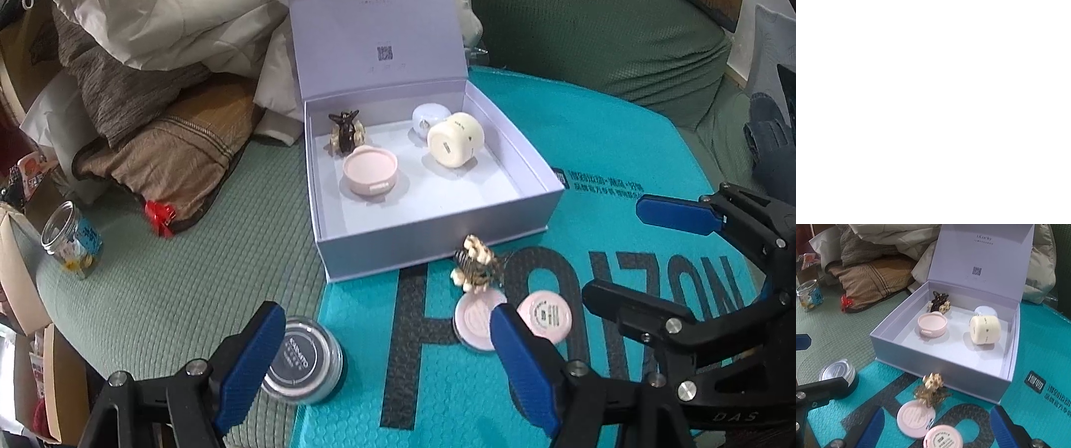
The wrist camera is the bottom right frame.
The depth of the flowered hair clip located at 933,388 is 0.214m.
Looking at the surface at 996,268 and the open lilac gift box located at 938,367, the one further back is the surface at 996,268.
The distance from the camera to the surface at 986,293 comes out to 0.370m.
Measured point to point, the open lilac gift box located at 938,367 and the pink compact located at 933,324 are 0.120m apart.
